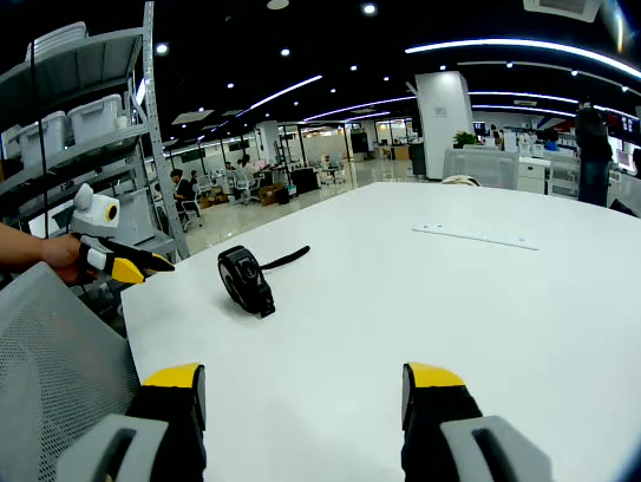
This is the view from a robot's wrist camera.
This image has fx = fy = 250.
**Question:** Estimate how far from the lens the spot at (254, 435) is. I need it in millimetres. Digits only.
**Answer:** 158

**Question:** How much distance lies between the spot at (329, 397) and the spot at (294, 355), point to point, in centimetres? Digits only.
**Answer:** 7.1

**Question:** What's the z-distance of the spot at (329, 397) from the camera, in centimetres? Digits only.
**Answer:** 19.3

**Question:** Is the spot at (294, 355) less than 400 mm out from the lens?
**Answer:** yes

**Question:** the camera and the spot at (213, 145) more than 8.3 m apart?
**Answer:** no

